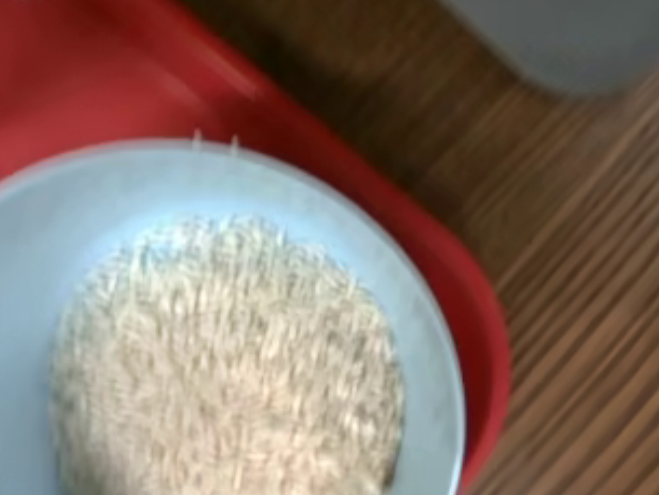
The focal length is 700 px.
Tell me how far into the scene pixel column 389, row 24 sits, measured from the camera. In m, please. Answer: 0.190 metres
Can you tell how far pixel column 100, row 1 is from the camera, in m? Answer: 0.187 metres
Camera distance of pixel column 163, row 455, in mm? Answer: 182 millimetres
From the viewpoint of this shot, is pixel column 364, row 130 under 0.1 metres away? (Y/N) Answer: N
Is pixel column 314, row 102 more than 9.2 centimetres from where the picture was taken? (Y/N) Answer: Y
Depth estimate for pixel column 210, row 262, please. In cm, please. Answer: 18.6 centimetres
